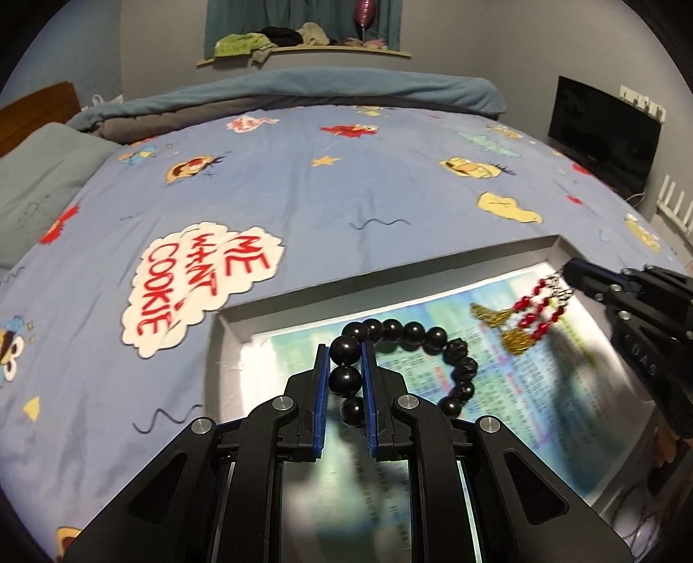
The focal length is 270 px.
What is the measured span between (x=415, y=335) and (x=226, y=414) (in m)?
0.114

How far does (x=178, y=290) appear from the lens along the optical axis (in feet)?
0.616

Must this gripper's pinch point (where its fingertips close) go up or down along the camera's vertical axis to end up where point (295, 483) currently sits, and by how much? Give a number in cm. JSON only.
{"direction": "down", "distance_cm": 6.4}

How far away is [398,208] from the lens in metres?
0.276

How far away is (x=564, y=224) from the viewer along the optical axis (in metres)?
0.278

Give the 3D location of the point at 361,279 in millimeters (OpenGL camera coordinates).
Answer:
(9, 4, -160)

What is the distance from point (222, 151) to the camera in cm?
43.2

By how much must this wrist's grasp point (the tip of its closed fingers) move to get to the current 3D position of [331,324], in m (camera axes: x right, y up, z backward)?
(-0.010, 0.010, -0.040)

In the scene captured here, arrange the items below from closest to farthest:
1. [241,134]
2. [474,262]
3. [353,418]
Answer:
[353,418]
[474,262]
[241,134]

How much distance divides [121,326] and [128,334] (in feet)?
0.049

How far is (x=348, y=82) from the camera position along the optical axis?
0.759m

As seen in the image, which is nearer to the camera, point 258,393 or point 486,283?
point 258,393

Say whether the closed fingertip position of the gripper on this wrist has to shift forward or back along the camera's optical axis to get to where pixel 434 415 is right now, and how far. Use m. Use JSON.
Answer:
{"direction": "back", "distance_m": 0.064}

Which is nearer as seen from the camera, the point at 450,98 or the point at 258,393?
the point at 258,393

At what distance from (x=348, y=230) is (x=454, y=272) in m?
0.109

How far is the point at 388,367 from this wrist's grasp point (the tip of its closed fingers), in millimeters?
36

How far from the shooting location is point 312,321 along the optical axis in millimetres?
167

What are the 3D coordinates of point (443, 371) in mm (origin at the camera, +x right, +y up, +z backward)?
(59, -52, -148)

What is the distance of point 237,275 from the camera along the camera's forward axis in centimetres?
20.2

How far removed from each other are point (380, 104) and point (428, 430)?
3.364ft

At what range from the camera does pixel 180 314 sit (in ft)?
0.565

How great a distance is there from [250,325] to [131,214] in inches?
12.24

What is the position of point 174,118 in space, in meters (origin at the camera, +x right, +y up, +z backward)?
(-0.580, 0.566, -0.628)

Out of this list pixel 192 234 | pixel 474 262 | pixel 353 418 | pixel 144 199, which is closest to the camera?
pixel 353 418

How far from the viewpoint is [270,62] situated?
4.513 ft

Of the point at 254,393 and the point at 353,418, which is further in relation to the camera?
the point at 254,393

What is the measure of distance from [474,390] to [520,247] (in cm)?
12.7
